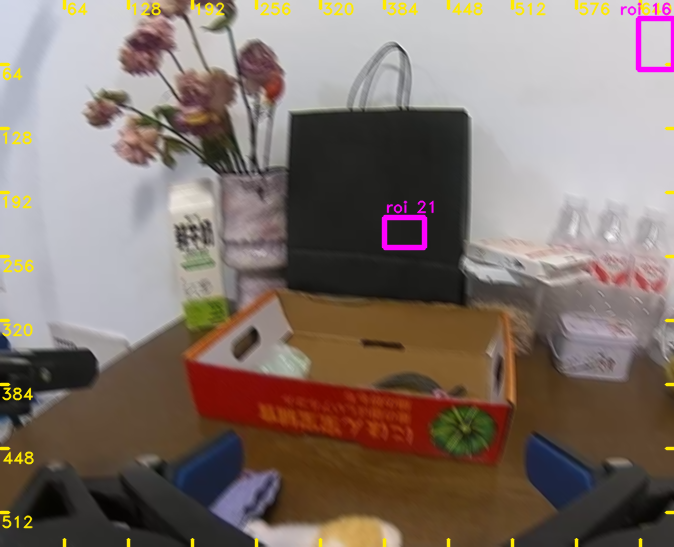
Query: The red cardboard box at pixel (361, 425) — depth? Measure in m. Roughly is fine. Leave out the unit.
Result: 0.38
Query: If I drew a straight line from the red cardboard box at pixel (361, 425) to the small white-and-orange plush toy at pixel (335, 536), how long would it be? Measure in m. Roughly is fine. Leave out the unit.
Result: 0.16
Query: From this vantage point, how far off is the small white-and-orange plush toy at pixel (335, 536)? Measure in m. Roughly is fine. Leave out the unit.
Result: 0.22
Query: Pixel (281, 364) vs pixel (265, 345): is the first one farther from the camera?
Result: no
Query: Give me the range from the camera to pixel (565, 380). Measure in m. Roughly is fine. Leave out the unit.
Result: 0.48
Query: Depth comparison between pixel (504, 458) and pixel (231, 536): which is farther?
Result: pixel (504, 458)
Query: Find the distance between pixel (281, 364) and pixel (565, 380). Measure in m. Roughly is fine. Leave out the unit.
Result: 0.35
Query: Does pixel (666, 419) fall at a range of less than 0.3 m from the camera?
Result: no
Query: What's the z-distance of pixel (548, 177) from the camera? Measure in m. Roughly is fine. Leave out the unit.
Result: 0.56
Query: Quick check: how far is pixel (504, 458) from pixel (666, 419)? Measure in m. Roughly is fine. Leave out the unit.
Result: 0.23
